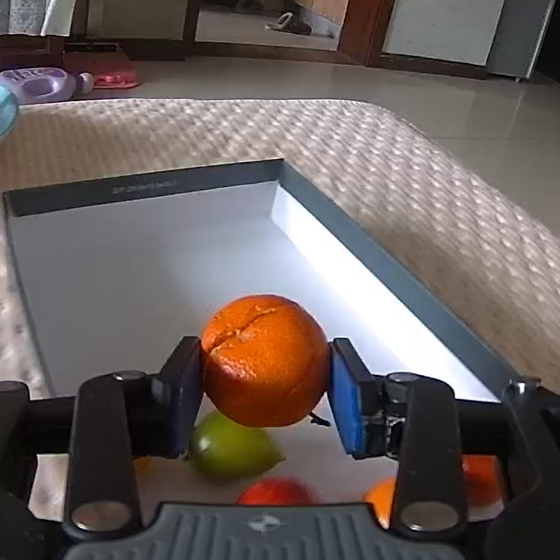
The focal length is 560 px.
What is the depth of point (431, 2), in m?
2.59
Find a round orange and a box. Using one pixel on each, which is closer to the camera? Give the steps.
Round orange: at (267, 359), depth ≈ 12.9 cm
Box: at (150, 202), depth ≈ 30.8 cm
Depths: 12.9 < 30.8
Answer: round orange
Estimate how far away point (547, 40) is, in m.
3.57
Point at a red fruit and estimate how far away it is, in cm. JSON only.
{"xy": [276, 493], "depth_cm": 16.3}
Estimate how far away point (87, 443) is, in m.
0.07
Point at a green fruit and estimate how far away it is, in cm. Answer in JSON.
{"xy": [232, 447], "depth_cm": 18.3}
